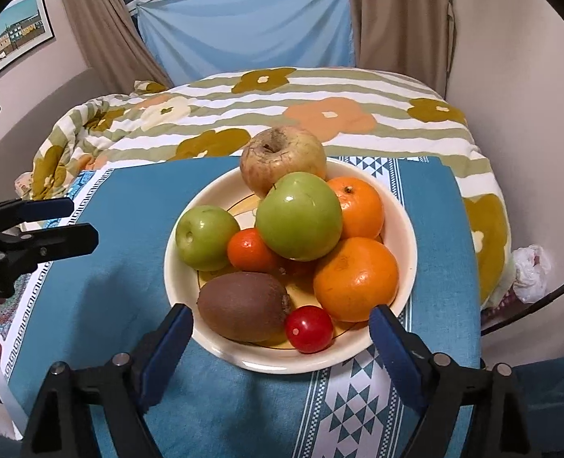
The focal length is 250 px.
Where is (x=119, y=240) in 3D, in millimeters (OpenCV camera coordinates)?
(-198, 12, 257)

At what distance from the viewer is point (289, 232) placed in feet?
0.46

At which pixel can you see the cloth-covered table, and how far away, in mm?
[125,287], 214 mm

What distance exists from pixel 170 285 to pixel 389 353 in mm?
153

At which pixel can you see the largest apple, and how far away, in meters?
[282,157], 0.180 meters

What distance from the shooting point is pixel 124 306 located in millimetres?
201

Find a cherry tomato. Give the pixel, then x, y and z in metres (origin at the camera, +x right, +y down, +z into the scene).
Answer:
(308, 328), at (0.016, 0.060, 0.141)

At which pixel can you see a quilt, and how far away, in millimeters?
[318, 102], 757 millimeters

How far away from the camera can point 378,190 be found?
8.03 inches

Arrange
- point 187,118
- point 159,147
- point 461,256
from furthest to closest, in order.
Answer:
1. point 187,118
2. point 159,147
3. point 461,256

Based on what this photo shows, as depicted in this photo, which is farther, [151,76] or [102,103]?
[151,76]

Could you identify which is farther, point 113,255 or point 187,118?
point 187,118

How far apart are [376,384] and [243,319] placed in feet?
0.34

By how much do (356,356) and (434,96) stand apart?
3.452ft

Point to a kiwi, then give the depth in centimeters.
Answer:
(244, 306), 14.7 centimeters

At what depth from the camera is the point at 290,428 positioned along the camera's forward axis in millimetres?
128

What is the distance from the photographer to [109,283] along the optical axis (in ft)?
0.72

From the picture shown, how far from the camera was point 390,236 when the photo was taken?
18.9 centimetres

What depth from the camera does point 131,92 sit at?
4.399 feet

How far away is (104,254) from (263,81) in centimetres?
97.0

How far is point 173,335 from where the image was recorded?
0.08m

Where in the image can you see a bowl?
(408, 223)

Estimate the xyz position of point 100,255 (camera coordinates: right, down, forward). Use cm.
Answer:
(-22.5, 3.0, 24.8)
